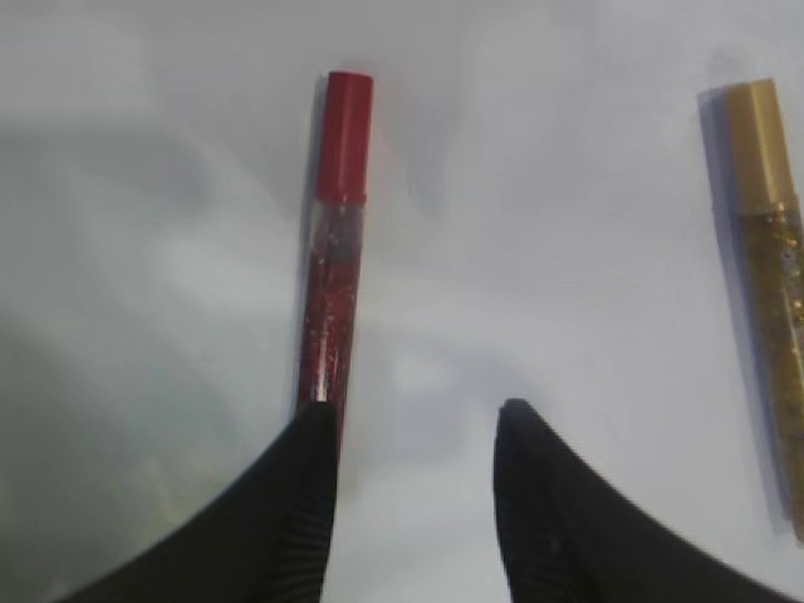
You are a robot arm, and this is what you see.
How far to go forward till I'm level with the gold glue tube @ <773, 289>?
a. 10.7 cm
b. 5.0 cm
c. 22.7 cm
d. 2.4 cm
b. 5.0 cm
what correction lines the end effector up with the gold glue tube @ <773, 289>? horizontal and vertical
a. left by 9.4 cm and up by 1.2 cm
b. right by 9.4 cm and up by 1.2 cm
b. right by 9.4 cm and up by 1.2 cm
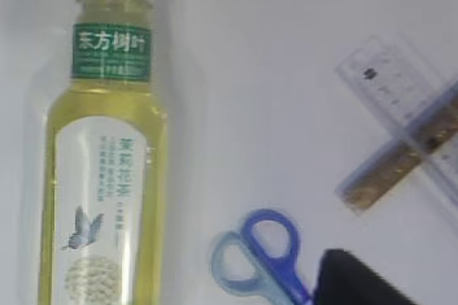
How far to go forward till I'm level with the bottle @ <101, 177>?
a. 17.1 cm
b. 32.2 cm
a. 17.1 cm
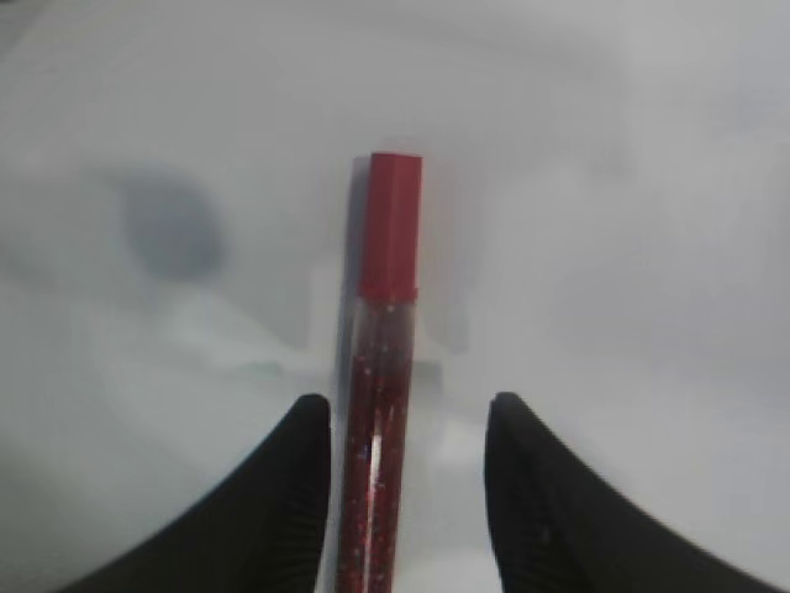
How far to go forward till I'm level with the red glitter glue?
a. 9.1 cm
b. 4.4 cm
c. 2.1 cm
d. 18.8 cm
c. 2.1 cm
